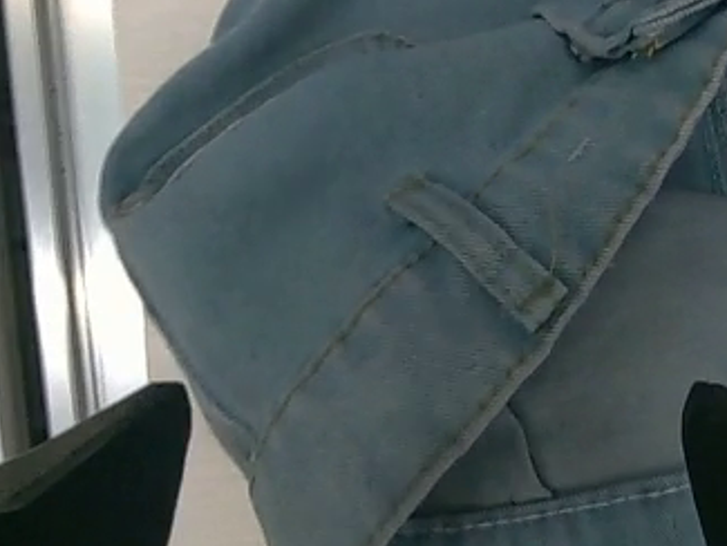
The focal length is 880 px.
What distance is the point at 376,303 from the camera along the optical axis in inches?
8.00

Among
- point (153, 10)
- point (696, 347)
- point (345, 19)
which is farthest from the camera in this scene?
point (153, 10)

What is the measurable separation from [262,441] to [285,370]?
0.057ft

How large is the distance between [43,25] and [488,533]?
0.196m

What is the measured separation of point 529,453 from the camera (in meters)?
0.225

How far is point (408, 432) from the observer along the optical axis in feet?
0.624

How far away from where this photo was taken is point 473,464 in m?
0.229

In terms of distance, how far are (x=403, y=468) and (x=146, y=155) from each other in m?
0.112

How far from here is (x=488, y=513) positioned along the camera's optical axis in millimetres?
232

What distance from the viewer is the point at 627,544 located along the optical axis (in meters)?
0.218

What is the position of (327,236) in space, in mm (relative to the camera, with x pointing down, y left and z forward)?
(-9, 8, 215)

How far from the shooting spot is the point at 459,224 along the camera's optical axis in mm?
200

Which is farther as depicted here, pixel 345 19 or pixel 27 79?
pixel 27 79

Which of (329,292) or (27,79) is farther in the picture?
(27,79)

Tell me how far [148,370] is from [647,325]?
0.503ft

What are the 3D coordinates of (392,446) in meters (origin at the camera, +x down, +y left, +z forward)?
(0.038, -0.007, 0.190)

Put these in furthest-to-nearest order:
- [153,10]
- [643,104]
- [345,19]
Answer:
[153,10]
[345,19]
[643,104]

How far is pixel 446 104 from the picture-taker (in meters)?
0.218

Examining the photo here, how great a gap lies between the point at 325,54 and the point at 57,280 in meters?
0.110

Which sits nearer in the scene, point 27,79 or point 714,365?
point 714,365

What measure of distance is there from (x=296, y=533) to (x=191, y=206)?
8.2 centimetres

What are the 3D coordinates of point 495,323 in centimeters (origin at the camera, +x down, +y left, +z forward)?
(1.1, -2.9, 19.0)

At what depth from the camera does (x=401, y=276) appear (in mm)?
204
